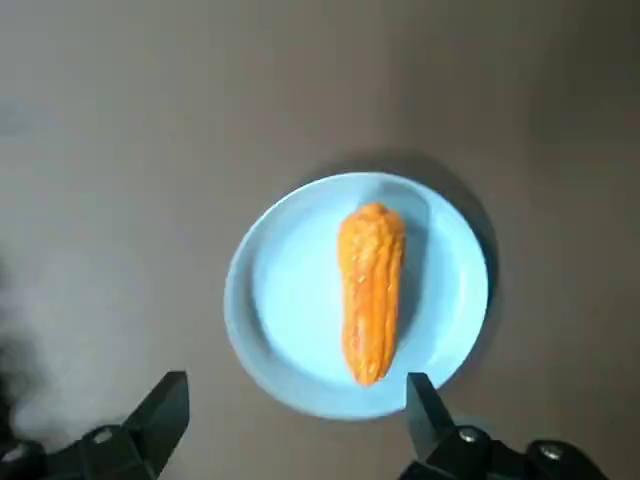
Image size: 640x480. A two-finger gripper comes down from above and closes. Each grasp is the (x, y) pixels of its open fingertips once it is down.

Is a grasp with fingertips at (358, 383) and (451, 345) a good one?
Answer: No

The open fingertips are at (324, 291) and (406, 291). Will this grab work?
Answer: Yes

